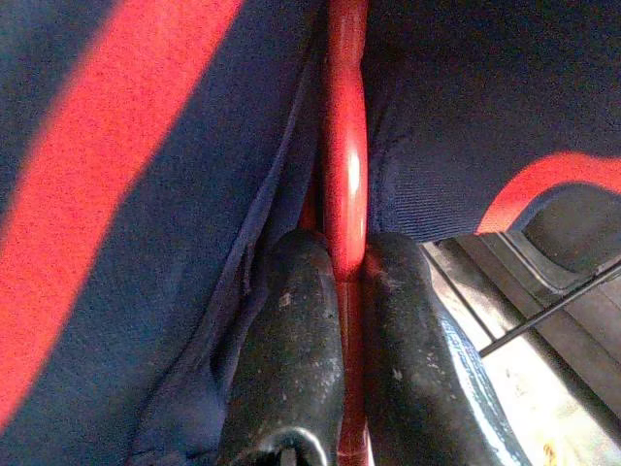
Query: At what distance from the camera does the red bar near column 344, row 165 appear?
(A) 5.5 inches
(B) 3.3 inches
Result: B
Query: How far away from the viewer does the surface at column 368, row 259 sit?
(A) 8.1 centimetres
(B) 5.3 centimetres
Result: A
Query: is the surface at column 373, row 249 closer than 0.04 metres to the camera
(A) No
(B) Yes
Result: A
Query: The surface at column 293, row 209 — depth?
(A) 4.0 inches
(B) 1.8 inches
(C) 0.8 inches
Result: A
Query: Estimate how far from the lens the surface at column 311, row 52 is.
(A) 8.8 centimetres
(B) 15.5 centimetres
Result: A
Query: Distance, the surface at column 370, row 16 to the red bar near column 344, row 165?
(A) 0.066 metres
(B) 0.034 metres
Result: B
